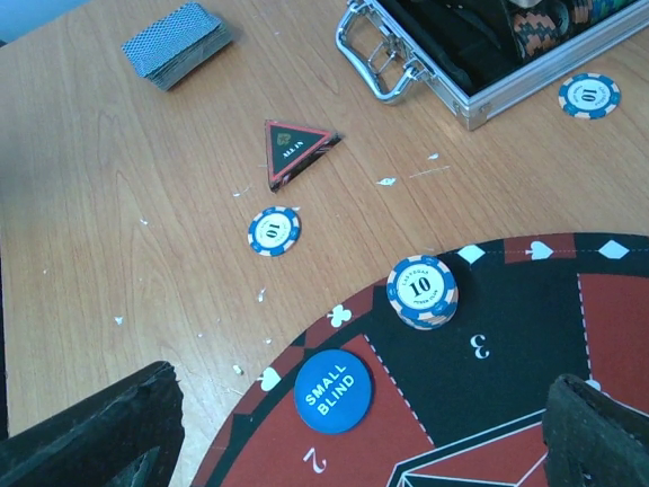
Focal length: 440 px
left/right shift for the chip seen at (274,232):
Left by 67 mm
forward end effector travel left to the metal case seen at (481,106):
245 mm
the black triangular marker seen at (294,145) side relative to gripper (left/right):
Left
hand-frame displacement to the handle seen at (358,8):
Left by 7 mm, up by 72 mm, forward by 343 mm
forward distance from fingertips along the tool axis to the chip seen at (274,232):
218 mm
the metal case seen at (481,106) horizontal side vs hand:
Right
